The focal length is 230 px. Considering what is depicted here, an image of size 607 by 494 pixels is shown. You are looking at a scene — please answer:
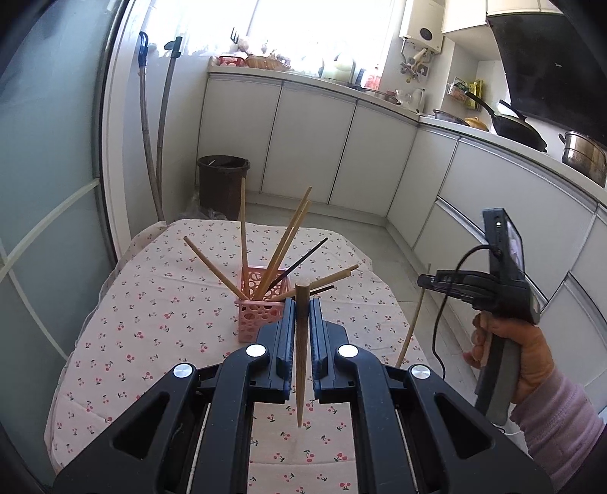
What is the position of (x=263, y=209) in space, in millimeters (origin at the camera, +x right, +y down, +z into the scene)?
(-230, -222, 1329)

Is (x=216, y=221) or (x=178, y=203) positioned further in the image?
(x=178, y=203)

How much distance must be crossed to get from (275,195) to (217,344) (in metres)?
1.107

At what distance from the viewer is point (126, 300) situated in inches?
12.83

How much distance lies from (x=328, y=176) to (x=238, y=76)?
2.493 ft

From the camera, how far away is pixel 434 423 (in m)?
0.041

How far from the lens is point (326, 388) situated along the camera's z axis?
6.3 cm

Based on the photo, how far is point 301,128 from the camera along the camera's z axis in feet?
3.666

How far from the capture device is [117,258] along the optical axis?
0.396m

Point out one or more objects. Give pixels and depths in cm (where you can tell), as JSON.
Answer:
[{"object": "holder", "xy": [260, 315], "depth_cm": 30.3}, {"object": "wooden chopstick", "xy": [301, 353]}, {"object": "cherry-print tablecloth", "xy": [151, 322], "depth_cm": 31.2}]

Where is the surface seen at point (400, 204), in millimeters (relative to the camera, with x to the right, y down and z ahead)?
(580, -262, 1304)

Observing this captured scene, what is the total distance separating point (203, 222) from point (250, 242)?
16.7 cm

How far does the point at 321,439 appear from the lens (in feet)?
0.754

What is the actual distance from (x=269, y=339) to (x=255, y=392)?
1.04 inches

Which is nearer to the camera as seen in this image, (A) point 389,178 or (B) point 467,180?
(B) point 467,180

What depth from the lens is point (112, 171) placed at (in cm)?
32.8

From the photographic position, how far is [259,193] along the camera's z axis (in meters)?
1.314

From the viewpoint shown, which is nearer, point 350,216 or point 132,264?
point 132,264
